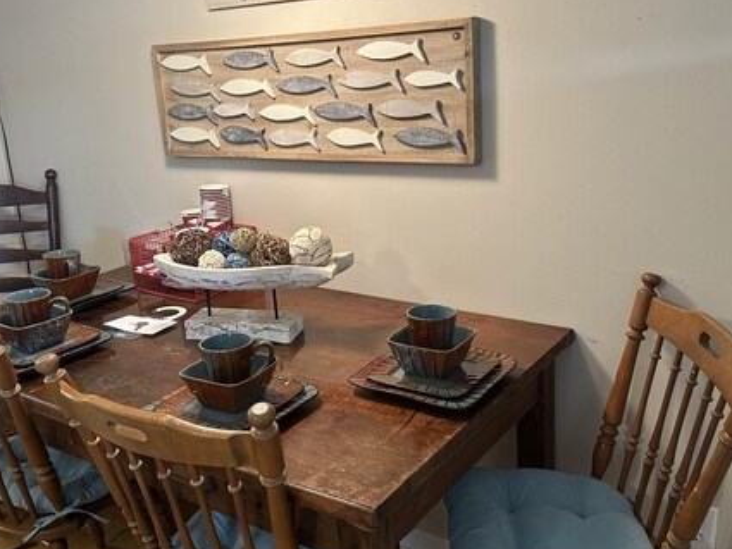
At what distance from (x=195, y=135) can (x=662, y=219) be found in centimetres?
132

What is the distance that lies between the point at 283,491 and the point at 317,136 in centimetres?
108

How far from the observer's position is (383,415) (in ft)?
4.52

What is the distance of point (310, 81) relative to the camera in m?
1.93

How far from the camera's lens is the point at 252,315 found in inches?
70.3

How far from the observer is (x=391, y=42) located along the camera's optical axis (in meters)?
1.78

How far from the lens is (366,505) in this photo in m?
1.11

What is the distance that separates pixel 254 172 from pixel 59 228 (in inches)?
38.4

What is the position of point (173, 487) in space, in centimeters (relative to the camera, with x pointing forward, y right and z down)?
(127, -33, 36)

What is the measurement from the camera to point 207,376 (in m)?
1.36

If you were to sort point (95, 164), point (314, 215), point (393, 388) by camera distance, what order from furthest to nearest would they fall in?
point (95, 164) → point (314, 215) → point (393, 388)

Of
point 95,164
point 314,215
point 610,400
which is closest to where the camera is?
point 610,400

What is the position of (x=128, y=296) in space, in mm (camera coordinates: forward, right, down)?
(2107, -669, 63)

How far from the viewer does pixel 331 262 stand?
171 cm

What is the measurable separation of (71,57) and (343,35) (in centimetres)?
112

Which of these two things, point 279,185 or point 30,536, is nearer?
point 30,536

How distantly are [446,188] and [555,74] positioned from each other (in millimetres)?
373

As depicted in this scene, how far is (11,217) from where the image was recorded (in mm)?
2779

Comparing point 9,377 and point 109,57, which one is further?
point 109,57

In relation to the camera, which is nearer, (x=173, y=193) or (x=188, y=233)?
(x=188, y=233)

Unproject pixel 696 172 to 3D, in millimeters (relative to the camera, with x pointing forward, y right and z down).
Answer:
(1511, 663, -204)

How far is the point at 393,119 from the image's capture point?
183 centimetres

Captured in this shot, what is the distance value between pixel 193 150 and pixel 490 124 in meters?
0.94
